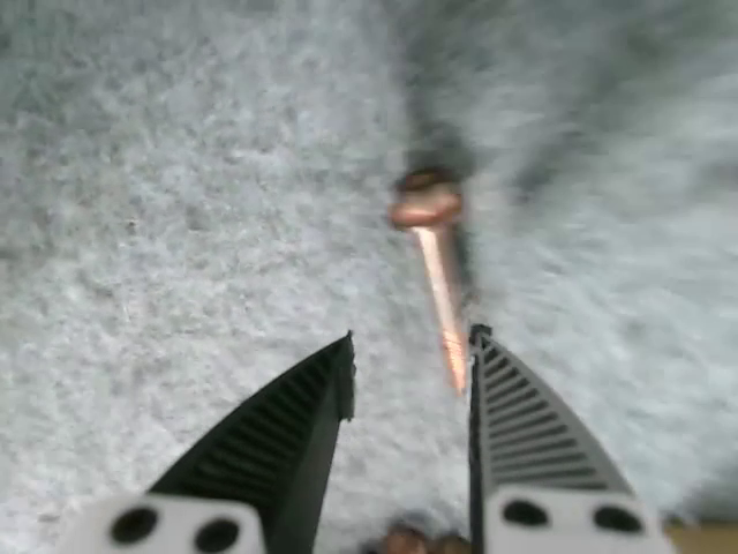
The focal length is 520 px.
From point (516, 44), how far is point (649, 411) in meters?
0.115

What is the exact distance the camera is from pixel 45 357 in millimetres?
172

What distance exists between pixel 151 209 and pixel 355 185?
5.7 centimetres

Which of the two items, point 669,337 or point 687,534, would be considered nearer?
point 669,337

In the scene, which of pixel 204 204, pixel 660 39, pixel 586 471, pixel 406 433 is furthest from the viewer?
pixel 406 433

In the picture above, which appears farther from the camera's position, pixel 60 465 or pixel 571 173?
pixel 60 465

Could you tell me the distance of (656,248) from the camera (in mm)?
135

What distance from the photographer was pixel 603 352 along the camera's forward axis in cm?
15.1

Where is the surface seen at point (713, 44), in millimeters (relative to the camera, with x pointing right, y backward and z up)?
(74, -111, 50)

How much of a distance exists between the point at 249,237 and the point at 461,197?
0.059 metres

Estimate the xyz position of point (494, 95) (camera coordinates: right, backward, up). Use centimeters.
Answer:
(2.9, -12.1, 4.2)

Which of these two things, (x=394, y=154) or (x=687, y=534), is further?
(x=687, y=534)

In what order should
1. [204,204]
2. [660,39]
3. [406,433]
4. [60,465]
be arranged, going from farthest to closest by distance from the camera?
[60,465] > [406,433] > [204,204] > [660,39]

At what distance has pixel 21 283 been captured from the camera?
159mm

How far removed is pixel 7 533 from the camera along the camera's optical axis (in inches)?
8.48

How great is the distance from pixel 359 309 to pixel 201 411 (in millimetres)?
69

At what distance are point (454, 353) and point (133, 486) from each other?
0.133m

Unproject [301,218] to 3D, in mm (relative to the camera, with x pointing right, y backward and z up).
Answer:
(-18, -141, 16)

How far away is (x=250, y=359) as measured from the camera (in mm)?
164

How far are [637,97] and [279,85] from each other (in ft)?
0.270

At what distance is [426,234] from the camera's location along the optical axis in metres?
0.136

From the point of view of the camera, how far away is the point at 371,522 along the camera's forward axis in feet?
0.631

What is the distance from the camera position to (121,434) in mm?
184
